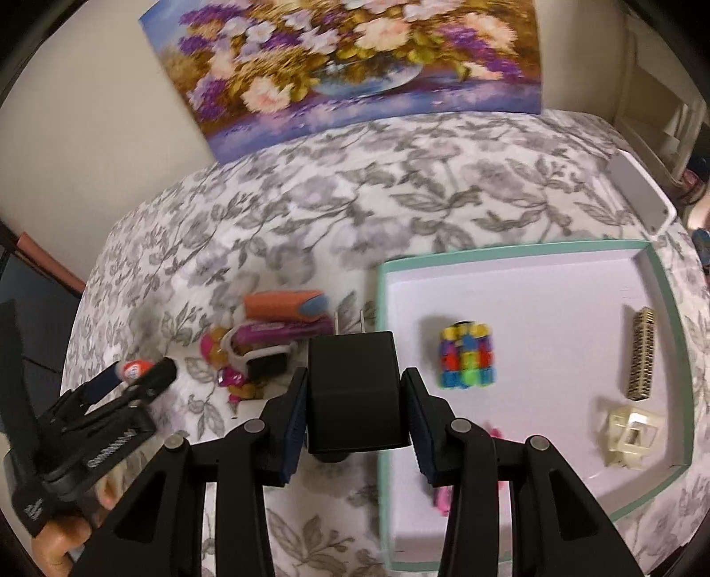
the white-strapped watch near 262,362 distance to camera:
20.1 centimeters.
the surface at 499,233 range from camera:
22.1 centimeters.
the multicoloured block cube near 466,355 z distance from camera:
15.5 centimeters.
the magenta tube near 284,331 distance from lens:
21.2 centimeters.
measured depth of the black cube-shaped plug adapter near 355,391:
10.4 centimeters.
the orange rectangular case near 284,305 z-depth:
21.2 centimeters.
